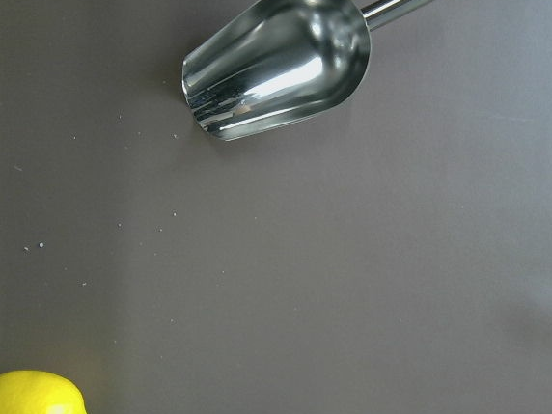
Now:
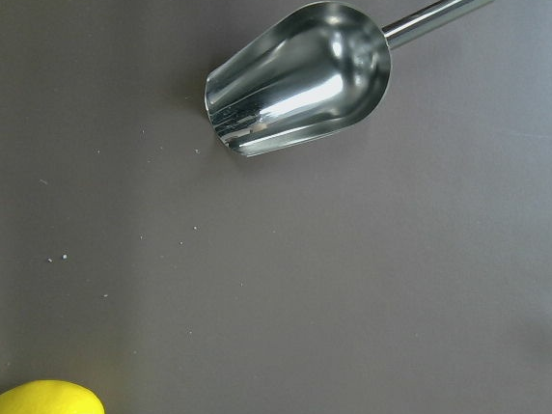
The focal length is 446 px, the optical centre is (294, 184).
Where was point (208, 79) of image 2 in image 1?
[185, 62]
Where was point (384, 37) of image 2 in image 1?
[363, 17]
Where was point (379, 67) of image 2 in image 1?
[359, 48]
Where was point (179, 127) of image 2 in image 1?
[156, 112]
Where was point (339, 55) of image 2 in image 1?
[318, 37]
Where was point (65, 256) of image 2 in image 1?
[41, 244]
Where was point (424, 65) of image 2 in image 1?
[406, 47]
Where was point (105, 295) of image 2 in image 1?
[83, 284]
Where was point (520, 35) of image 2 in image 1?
[503, 17]
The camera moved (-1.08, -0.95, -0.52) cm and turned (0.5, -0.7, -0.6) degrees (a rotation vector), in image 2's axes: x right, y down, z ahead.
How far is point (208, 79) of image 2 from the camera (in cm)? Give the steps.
Match in image 1: (185, 62)
Lens distortion: small
Corrected for the turn = (185, 62) rotated by (-0.5, 0.7, 0.6) degrees = (192, 65)
Disparity in x = 192 − 208 = -16 px
Pixels from centre = 192 − 294 = -102 px
Depth = (focal length × move right − pixels from centre × move ahead) ÷ disparity = (446 × (-1.08) − (-102) × (-0.52)) ÷ (-16) = (-481.68 − 53.04) ÷ (-16) = -534.72 ÷ (-16) = 33.4 cm
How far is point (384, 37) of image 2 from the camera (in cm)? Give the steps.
Match in image 1: (363, 17)
Lens distortion: small
Corrected for the turn = (363, 17) rotated by (-0.5, 0.7, 0.6) degrees = (370, 22)
Disparity in y = 22 − 37 = -15 px
Pixels from centre = 22 − 184 = -162 px
Depth = (focal length × move down − pixels from centre × move ahead) ÷ disparity = (446 × (-0.95) − (-162) × (-0.52)) ÷ (-15) = (-423.7 − 84.24) ÷ (-15) = -507.94 ÷ (-15) = 33.9 cm
